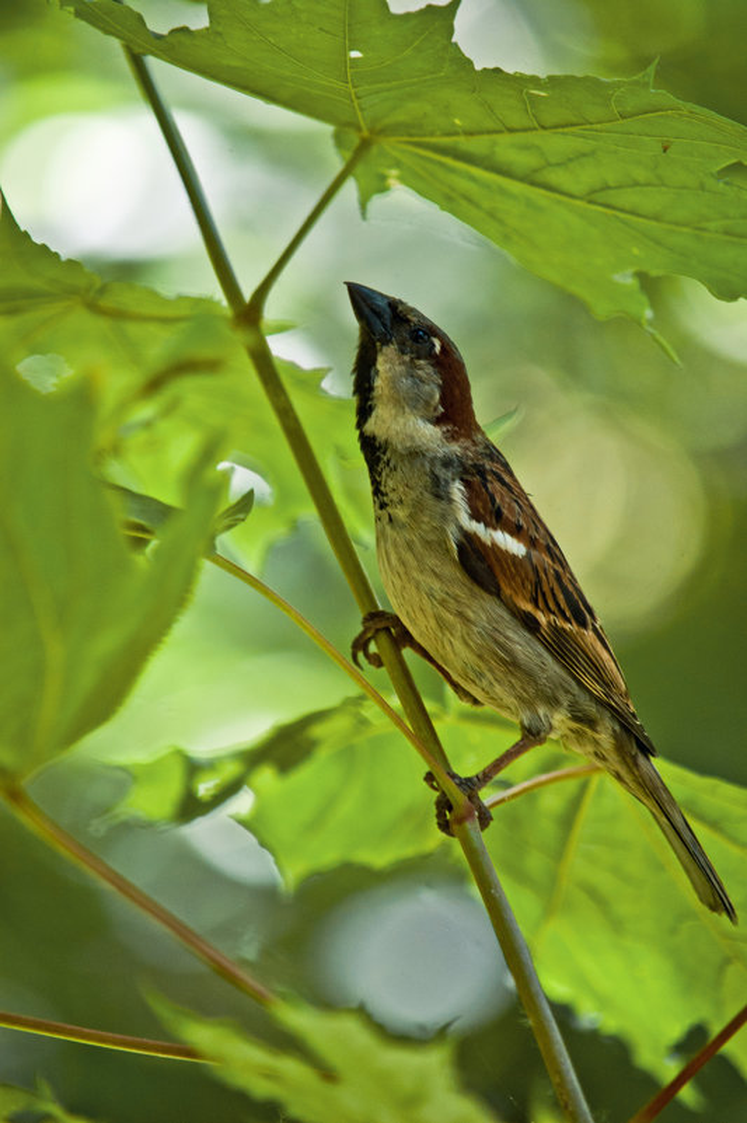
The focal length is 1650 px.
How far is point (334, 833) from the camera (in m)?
0.305
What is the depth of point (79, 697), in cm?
18.8
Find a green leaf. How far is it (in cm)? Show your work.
Position in the image: (544, 869)
Edge pixels: (275, 735), (746, 962)
Apparent size = sqrt((746 - 275)**2 + (962 - 735)**2) = 523 px
True size ~ 9.6 cm
Distance from the camera = focal length * true size / apparent size = 1650 * 9.6 / 523 = 30.3 cm
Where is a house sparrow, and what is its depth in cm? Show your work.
Position in the image: (488, 569)
Edge pixels: (348, 289), (729, 917)
Apparent size = sqrt((729 - 348)**2 + (917 - 289)**2) = 735 px
True size ~ 15.2 cm
Distance from the camera = focal length * true size / apparent size = 1650 * 15.2 / 735 = 34.1 cm
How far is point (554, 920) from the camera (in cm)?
30.1
